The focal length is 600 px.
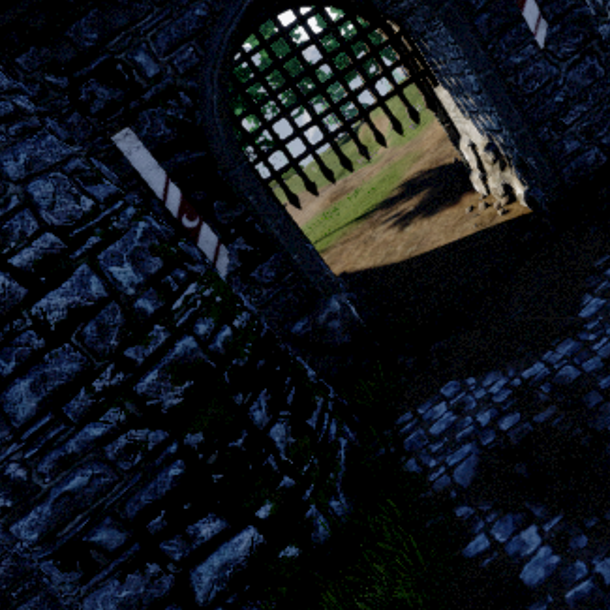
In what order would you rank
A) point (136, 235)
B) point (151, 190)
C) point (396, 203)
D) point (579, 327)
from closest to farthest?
1. point (136, 235)
2. point (579, 327)
3. point (151, 190)
4. point (396, 203)

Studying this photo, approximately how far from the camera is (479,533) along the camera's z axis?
22.9 feet

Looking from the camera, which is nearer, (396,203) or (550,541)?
(550,541)

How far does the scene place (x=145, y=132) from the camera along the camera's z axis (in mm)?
10337

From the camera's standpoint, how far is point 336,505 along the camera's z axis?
851 cm

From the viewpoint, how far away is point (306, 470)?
334 inches

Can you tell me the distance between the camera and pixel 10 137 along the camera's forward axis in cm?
729

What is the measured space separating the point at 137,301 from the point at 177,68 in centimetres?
468

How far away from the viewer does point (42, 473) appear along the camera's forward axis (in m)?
7.69

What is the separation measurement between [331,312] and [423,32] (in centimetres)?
642

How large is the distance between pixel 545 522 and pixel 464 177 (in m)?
12.4

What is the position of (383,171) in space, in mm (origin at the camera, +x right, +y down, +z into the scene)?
(3559, -6018, 26188)

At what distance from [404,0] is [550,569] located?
10200mm

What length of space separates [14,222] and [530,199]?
961 centimetres

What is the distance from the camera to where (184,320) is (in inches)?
307

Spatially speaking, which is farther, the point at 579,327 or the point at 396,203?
the point at 396,203

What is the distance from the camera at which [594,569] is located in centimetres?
577

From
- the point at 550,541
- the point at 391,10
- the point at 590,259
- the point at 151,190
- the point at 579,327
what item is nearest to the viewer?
the point at 550,541

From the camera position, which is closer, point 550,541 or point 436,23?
point 550,541

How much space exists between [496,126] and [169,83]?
6713 millimetres

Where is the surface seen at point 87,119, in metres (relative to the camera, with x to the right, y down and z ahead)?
(-3.55, -3.12, 10.16)

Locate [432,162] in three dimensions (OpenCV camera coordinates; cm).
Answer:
(452, -506, 2037)

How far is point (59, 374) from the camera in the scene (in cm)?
726
